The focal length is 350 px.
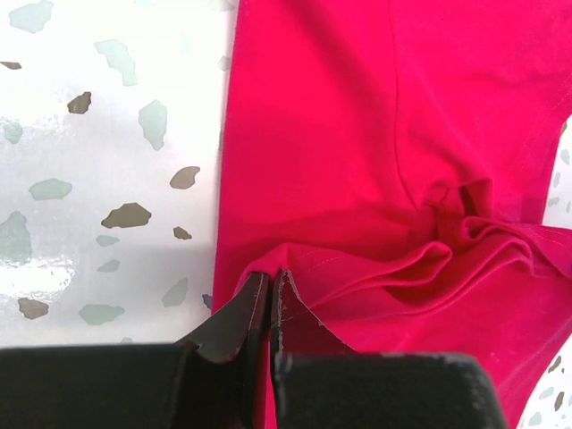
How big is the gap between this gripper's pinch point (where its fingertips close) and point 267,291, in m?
0.03

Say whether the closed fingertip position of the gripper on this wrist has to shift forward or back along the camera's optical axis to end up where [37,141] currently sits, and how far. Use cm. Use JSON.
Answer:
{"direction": "back", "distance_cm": 1.8}

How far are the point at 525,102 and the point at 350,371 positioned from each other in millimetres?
254

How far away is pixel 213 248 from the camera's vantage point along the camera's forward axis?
166 millimetres

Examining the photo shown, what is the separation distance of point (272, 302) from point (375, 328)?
0.10m

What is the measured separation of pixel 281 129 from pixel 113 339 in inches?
4.82

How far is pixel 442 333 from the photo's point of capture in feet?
0.69

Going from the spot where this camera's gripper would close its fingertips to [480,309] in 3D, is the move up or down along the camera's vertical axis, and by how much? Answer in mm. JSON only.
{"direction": "down", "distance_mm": 32}

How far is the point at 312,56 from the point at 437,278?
0.13 metres

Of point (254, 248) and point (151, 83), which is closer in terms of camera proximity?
point (151, 83)

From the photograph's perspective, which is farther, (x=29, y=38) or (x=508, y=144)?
(x=508, y=144)

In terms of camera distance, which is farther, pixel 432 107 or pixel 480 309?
pixel 480 309

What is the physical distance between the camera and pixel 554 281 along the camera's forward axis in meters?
0.21

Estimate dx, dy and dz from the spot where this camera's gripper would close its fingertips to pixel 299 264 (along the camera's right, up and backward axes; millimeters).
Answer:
(12, 1, -22)

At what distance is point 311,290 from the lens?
0.17 metres

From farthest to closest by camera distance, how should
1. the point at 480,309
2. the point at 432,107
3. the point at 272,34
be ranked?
the point at 480,309
the point at 432,107
the point at 272,34

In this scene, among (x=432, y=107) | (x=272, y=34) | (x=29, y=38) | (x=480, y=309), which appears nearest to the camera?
(x=29, y=38)

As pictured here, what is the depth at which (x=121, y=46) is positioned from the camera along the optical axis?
0.442 feet

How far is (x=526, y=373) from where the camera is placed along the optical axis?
0.792 ft

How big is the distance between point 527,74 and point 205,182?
0.21 m

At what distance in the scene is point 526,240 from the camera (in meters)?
0.19

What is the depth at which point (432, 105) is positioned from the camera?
18.2cm

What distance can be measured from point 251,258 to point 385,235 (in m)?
0.08

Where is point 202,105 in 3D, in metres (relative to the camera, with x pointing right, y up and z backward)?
(-0.039, 0.049, -0.151)

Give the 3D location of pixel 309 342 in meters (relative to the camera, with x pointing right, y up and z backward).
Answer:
(0.004, -0.027, -0.075)

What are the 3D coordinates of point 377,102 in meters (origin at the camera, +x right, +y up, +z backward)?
(0.043, 0.057, -0.172)

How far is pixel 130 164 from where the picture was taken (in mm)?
144
